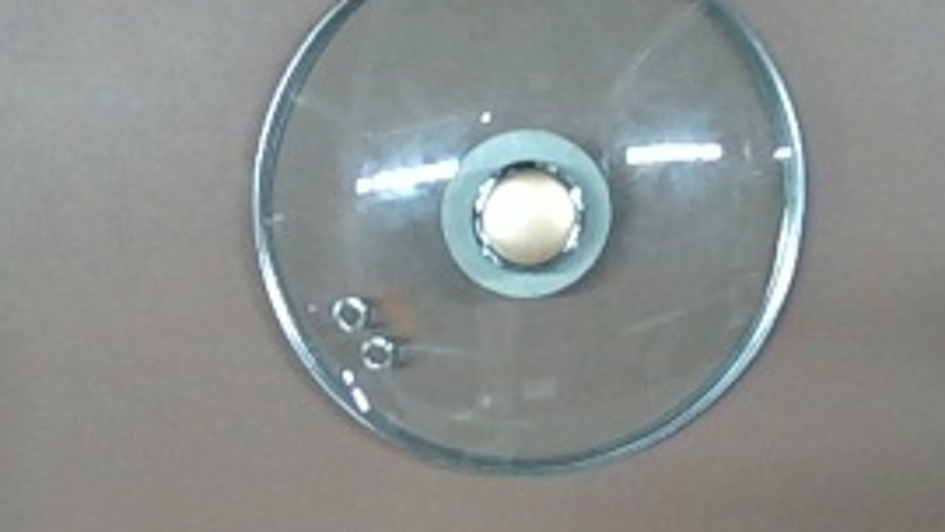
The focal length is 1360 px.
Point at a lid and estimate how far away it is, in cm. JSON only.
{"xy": [533, 148], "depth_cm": 56.6}
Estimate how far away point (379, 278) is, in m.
0.615
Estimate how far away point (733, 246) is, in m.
0.602
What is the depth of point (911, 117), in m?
0.587
